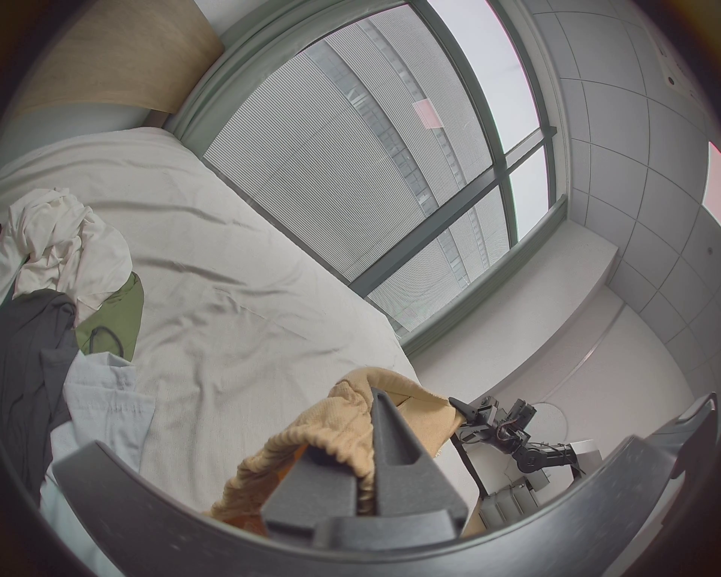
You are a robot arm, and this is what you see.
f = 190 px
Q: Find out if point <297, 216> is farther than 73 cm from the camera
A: Yes.
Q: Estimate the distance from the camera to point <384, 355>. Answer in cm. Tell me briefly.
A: Maybe 101.2 cm.
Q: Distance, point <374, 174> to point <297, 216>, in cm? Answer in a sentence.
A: That's roughly 56.9 cm.
